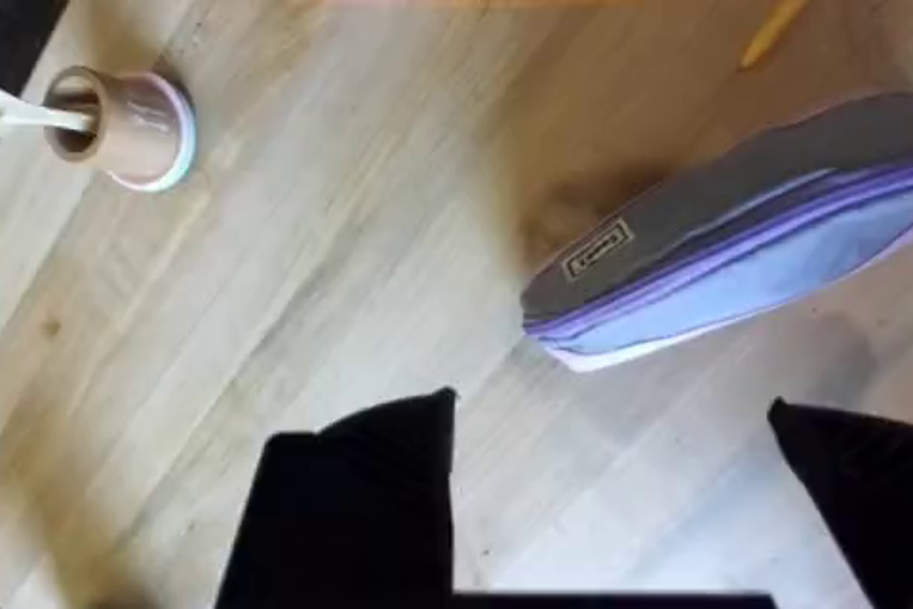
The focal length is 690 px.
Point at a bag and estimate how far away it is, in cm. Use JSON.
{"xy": [832, 189], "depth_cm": 29.2}
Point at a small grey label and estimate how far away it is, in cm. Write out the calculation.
Position in the image: (617, 235)
Edges: (564, 271), (628, 226)
Size in the image = sqrt((628 - 564)**2 + (271 - 226)**2) = 78 px
Real size ~ 3.9 cm
Depth = focal length * real size / size in the image = 690 * 3.9 / 78 = 34.5 cm
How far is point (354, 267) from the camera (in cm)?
46.3
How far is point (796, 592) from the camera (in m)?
0.406
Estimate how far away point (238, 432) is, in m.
0.515
